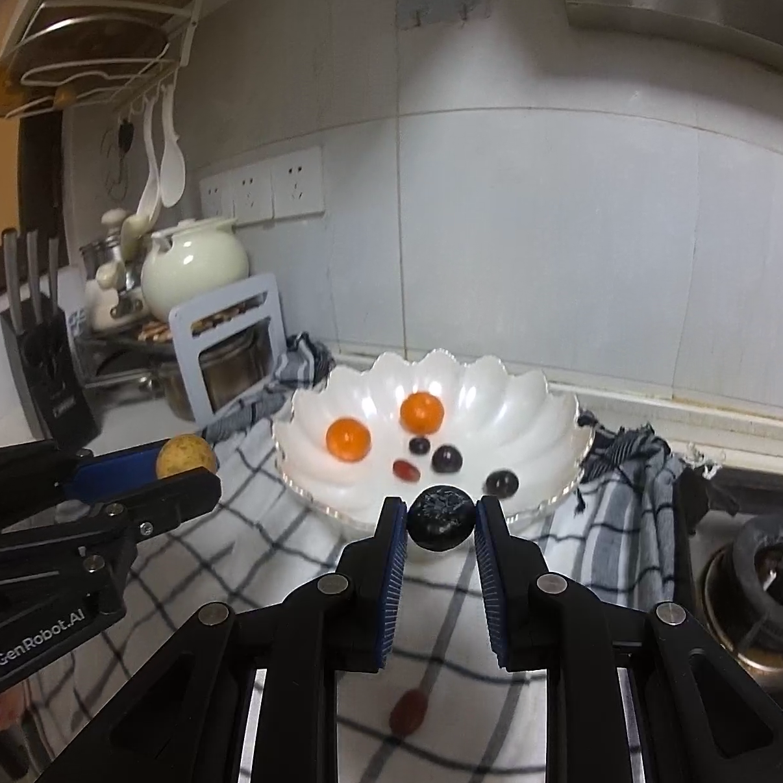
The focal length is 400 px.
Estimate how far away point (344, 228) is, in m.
0.46
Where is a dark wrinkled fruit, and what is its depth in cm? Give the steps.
Location: (439, 517)
Edge pixels: (416, 543), (466, 493)
Size in the image = sqrt((466 - 416)**2 + (543 - 493)**2) = 71 px
Physical size ~ 2.2 cm
Distance from the camera = focal length * physical size / size in the image = 400 * 2.2 / 71 = 12.4 cm
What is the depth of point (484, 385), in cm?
45.5
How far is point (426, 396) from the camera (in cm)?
42.5
